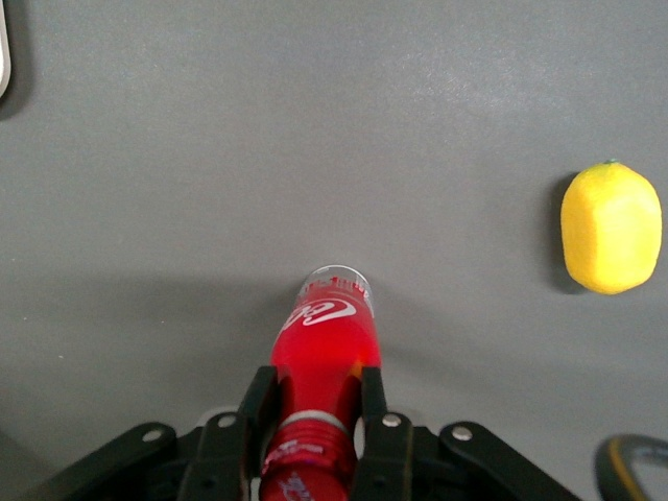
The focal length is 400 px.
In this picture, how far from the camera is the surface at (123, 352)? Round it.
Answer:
30 centimeters
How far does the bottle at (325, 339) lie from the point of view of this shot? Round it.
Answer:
16 centimeters
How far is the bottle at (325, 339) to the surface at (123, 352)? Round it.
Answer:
22 centimeters
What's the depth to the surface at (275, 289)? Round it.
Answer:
29 centimeters
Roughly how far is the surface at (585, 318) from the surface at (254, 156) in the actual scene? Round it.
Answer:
27 centimeters
